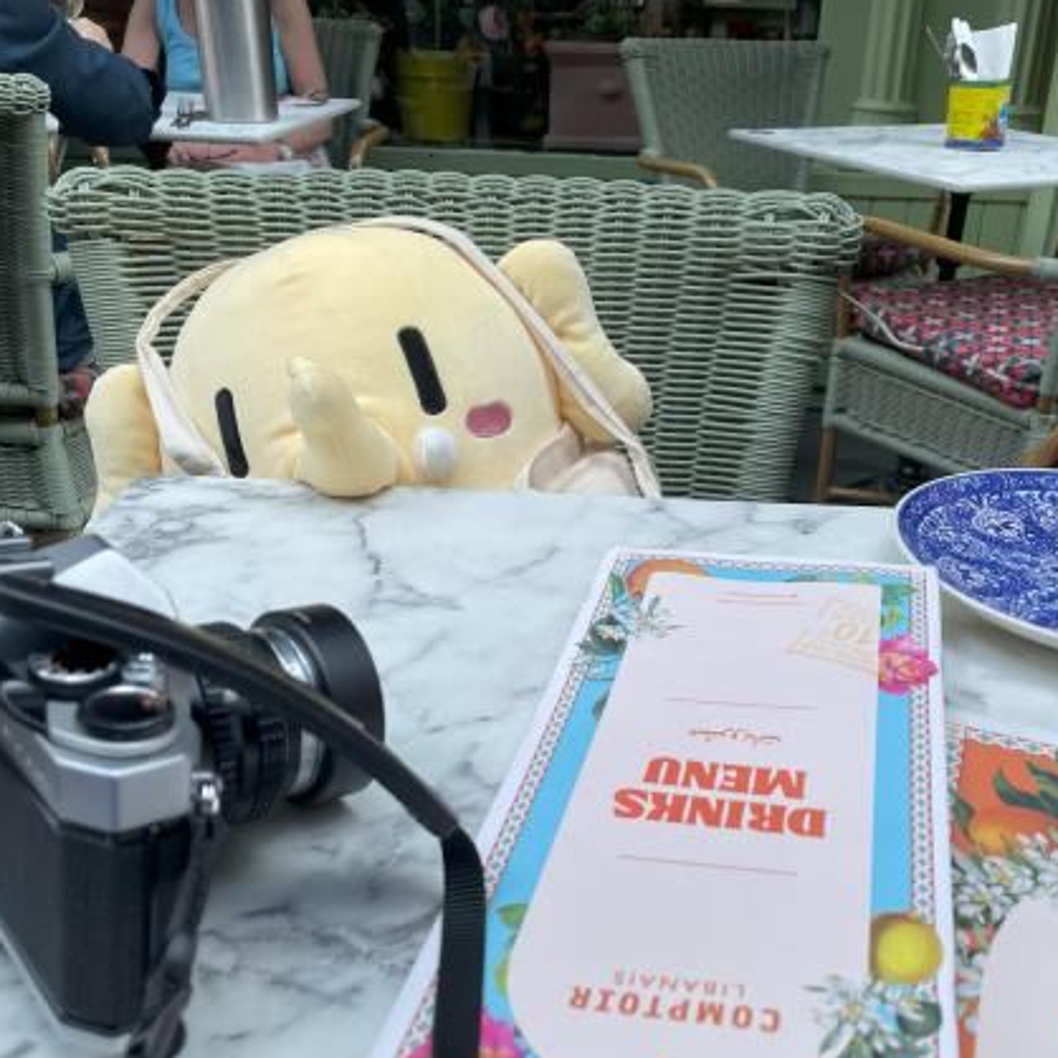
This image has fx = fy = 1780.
* **the green wicker chair at <628, 244>–the yellow plush toy at <380, 370> distance (centimetres):** 31.9
* **closer to viewer the green wicker chair at <628, 244> vs the yellow plush toy:** yellow plush toy
* **the film camera camera distance (centimetres):** 47.7
